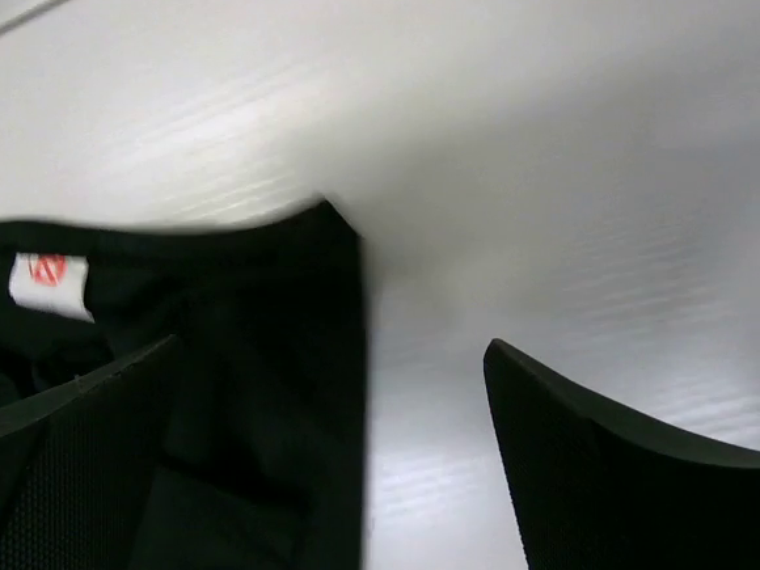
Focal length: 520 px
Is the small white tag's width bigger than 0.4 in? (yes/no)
Yes.
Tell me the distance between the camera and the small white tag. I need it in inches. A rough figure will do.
About 8 in.
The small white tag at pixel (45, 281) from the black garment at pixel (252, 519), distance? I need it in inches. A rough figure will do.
About 5 in.
